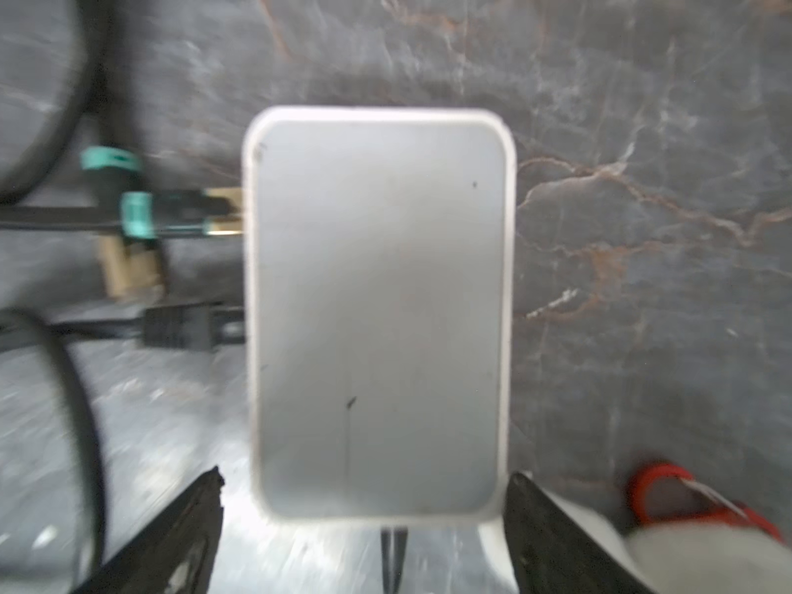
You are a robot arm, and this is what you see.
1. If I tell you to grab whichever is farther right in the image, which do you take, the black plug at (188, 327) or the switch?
The switch.
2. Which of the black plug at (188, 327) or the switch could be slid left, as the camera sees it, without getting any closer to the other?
The black plug.
